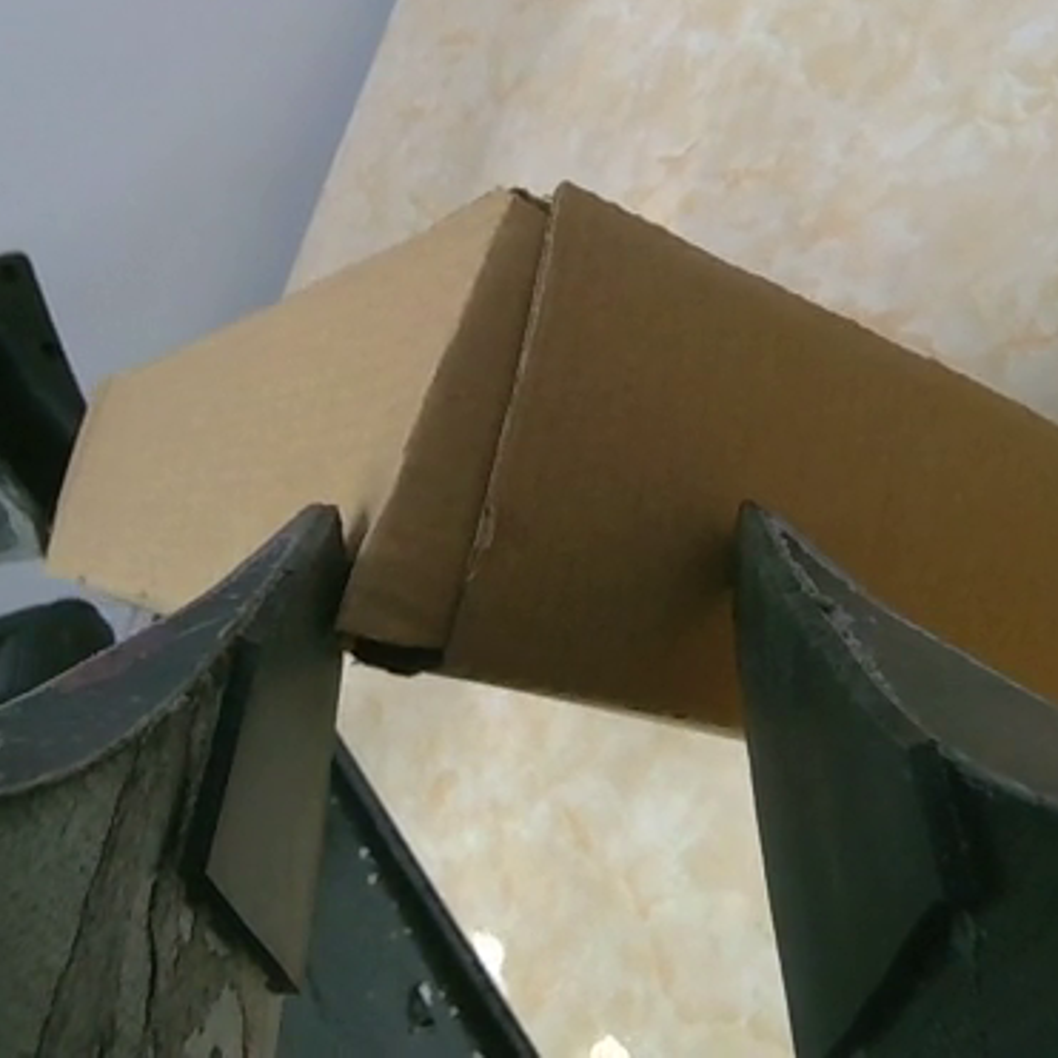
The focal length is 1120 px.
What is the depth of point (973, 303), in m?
0.311
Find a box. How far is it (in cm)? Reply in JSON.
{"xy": [540, 400], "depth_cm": 13.7}
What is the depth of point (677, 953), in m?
0.326
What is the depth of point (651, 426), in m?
0.144
